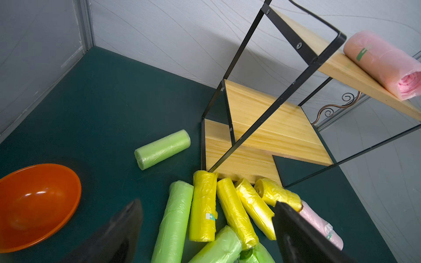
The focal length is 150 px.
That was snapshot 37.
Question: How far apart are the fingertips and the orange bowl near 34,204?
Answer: 32.6 centimeters

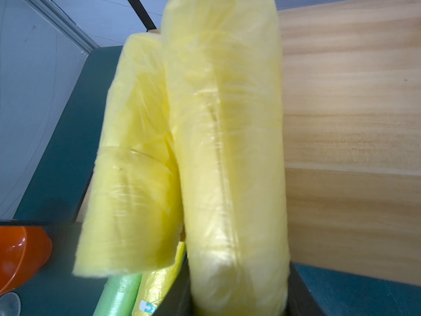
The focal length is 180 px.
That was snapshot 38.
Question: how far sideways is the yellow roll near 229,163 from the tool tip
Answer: 0.6 centimeters to the left

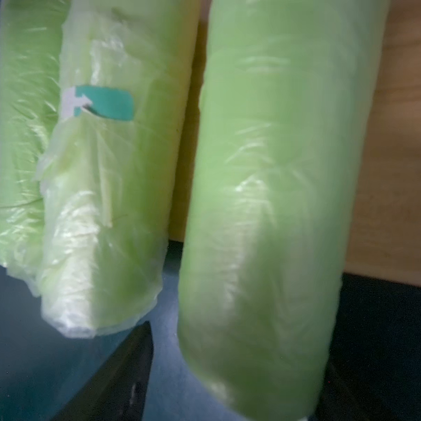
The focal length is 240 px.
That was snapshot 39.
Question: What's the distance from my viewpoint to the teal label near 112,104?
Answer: 8.4 centimeters

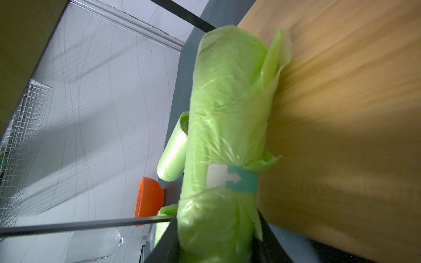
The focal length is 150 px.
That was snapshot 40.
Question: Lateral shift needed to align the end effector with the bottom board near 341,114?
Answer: 5.9 centimeters to the right

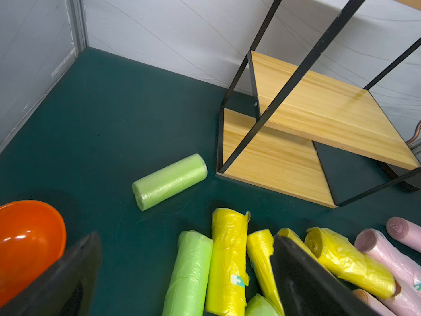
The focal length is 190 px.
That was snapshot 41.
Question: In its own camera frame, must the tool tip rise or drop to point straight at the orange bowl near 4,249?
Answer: down

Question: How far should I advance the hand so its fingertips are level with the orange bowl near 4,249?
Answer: 9.8 centimeters

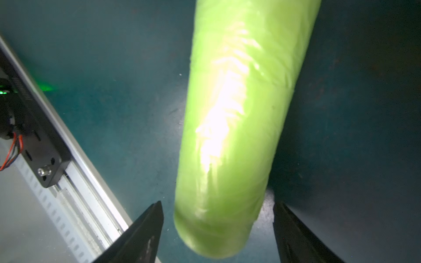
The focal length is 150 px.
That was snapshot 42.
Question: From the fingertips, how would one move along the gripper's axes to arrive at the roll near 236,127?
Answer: 0.5 centimeters to the right, 6.0 centimeters up, 0.5 centimeters back

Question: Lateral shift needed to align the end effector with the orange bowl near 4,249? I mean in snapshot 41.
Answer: 23.4 centimeters to the left

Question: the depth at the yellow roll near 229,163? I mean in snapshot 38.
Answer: 5.9 centimeters

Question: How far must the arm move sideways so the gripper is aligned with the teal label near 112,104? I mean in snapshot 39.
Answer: 4.2 centimeters to the left

